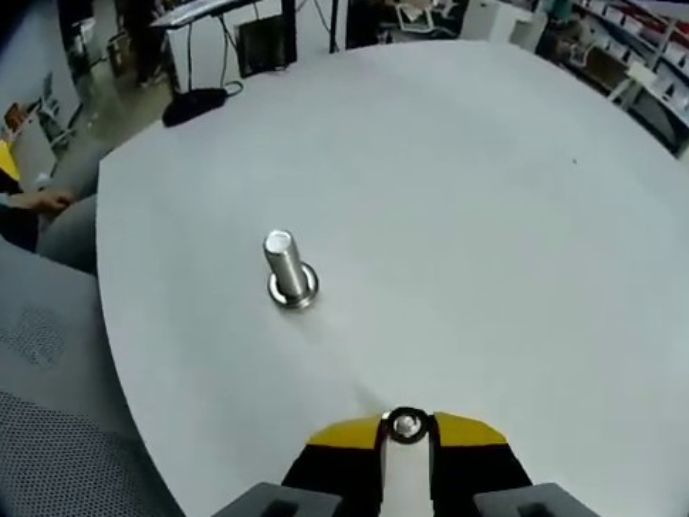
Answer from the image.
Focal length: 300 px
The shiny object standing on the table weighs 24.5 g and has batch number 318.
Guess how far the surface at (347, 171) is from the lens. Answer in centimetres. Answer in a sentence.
From where the picture was taken, the surface at (347, 171) is about 30.2 centimetres away.
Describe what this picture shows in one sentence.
A shiny metal stud stands on a white table in front of a yellow and black gripper, with a busy indoor workspace in the background.
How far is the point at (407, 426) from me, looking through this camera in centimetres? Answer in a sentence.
The picture puts the point at (407, 426) at a depth of 10.9 centimetres.
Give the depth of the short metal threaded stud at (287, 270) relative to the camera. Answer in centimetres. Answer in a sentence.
The short metal threaded stud at (287, 270) appears at a camera distance of 18.2 centimetres.
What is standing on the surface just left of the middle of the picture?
It is a silver metal stud with a wide round base.
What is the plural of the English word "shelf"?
Shelves
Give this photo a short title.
Metal Stud on a White Table
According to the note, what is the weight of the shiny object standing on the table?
24.5 g
